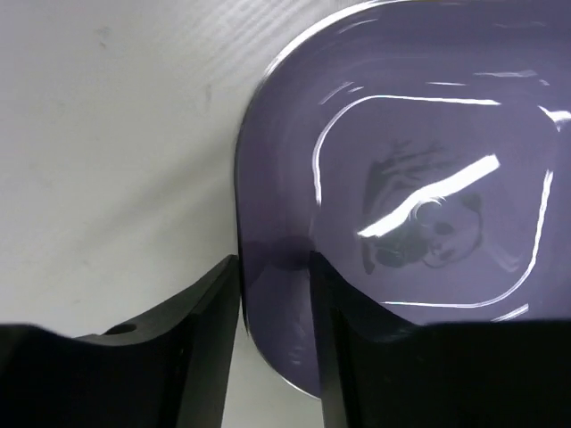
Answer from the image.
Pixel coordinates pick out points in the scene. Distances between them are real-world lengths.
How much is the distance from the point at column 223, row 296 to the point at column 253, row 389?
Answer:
~10.6cm
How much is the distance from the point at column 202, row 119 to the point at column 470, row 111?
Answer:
~9.8cm
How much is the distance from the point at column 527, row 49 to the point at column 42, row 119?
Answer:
~17.7cm
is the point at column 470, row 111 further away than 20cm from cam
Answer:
nope
